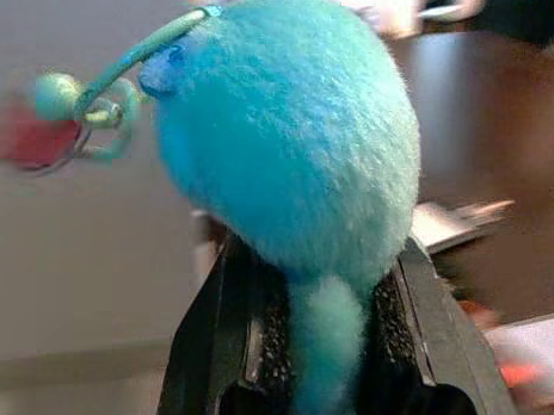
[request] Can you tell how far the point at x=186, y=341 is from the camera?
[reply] Somewhere near 7.0 cm.
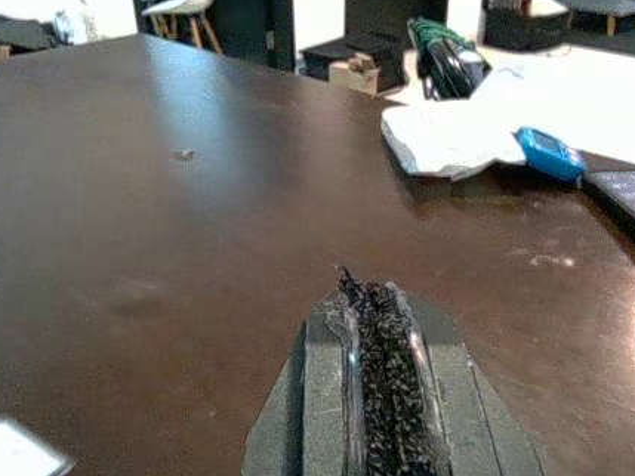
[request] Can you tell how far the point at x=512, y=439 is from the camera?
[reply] Somewhere near 7.5 cm.
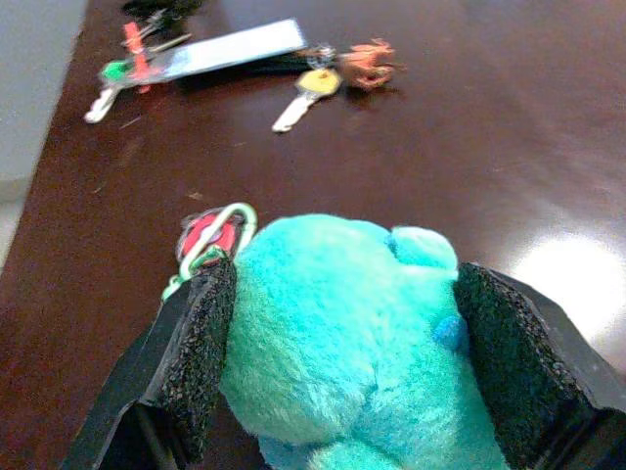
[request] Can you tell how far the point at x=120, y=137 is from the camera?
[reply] Somewhere near 23.4 cm.
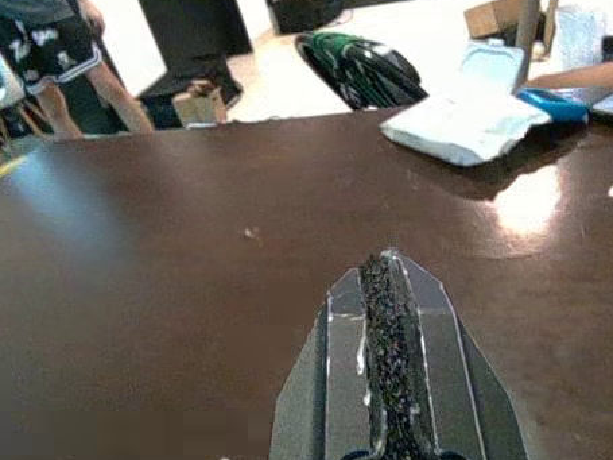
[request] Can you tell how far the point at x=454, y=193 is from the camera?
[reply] Somewhere near 49.3 cm.
